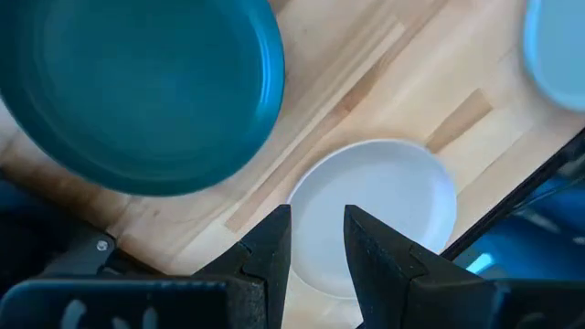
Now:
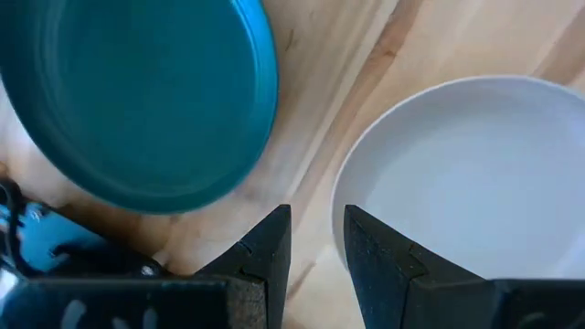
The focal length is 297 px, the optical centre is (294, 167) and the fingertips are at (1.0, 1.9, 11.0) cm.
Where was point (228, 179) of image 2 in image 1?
[213, 176]
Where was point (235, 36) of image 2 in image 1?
[250, 58]
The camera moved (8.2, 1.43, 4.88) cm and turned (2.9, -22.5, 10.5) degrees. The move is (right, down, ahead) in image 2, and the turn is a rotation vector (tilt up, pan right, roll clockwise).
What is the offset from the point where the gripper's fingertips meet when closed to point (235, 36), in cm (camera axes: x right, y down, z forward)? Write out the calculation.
Match in image 1: (250, 58)
Lens distortion: small
Without the rotation = (250, 58) rotated by (-2.9, 22.5, -10.5) degrees = (350, 73)
Parallax in x = 350 − 235 = 115 px
Pixels from centre = 350 − 294 = 56 px
Depth = (focal length × move right − pixels from centre × move ahead) / parallax = (297 × 8.2 − 56 × 4.88) / 115 = (2435.4 − 273.28) / 115 = 2162.12 / 115 = 18.8 cm
Right of the camera = (x − centre x) × depth / focal length = (235 − 294) × 18.8 / 297 = -3.7 cm
Down from the camera = (y − centre y) × depth / focal length = (36 − 167) × 18.8 / 297 = -8.3 cm
From the fingertips = (right, down, depth) − fingertips = (-3.7, -8.3, 18.8) − (1.0, 1.9, 11.0) = (-4.7, -10.2, 7.8) cm
Between the fingers? no
